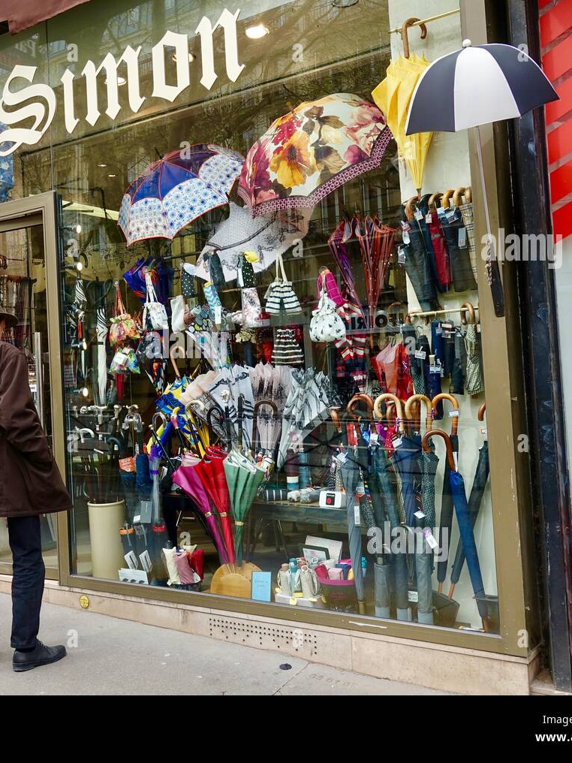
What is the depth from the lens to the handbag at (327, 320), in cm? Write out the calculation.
Edges: (325, 291), (325, 342)
Actual size parallel to the image plane: about 30.1 cm
Size in the image = 342 - 291 = 51 px
Focal length: about 730 px
Depth = focal length * actual size / size in the image = 730 * 30.1 / 51 = 430.8 cm
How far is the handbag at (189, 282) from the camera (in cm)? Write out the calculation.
Edges: (185, 263), (189, 298)
Actual size parallel to the image plane: about 23.4 cm
Size in the image = sqrt((189 - 185)^2 + (298 - 263)^2) = 35 px
Depth = focal length * actual size / size in the image = 730 * 23.4 / 35 = 488.1 cm
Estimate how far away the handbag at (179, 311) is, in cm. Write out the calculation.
Edges: (178, 295), (179, 332)
Actual size parallel to the image plane: about 25.2 cm
Size in the image = sqrt((179 - 178)^2 + (332 - 295)^2) = 37 px
Depth = focal length * actual size / size in the image = 730 * 25.2 / 37 = 497.2 cm
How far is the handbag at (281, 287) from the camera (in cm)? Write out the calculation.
Edges: (277, 257), (299, 313)
Actual size parallel to the image plane: about 37.1 cm
Size in the image = sqrt((299 - 277)^2 + (313 - 257)^2) = 60 px
Depth = focal length * actual size / size in the image = 730 * 37.1 / 60 = 451.4 cm
